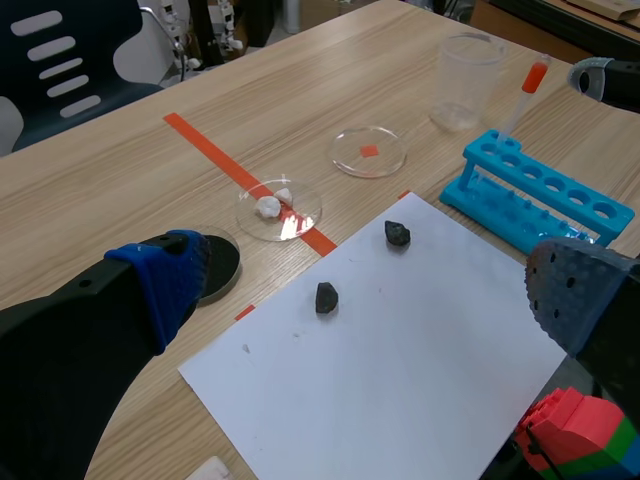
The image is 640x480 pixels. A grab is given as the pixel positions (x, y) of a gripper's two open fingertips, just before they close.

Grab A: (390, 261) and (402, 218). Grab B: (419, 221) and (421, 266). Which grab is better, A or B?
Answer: A

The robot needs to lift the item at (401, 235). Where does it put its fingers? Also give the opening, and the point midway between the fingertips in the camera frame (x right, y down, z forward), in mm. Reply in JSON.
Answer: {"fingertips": [[376, 233], [413, 244]], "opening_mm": 38, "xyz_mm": [71, -9, 394]}

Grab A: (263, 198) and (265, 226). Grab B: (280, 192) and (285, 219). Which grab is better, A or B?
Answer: A

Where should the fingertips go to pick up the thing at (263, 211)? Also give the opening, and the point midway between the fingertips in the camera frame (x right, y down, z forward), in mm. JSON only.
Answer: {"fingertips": [[245, 202], [292, 220]], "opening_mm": 58, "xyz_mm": [-58, -38, 417]}

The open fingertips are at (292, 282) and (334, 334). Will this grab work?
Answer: No

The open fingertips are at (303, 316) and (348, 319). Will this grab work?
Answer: No

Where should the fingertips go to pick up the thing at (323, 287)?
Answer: [[305, 299], [348, 301]]

